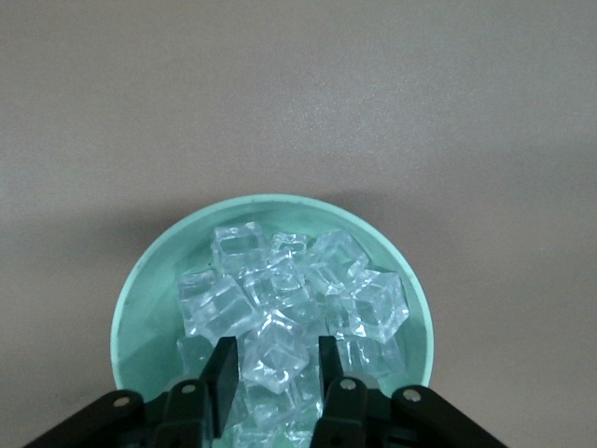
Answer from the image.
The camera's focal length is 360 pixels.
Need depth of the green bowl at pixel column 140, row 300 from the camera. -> 16.0 centimetres.
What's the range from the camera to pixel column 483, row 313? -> 20.7 centimetres.
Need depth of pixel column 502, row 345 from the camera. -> 21.0 centimetres.
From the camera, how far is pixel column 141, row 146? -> 19.1 centimetres.
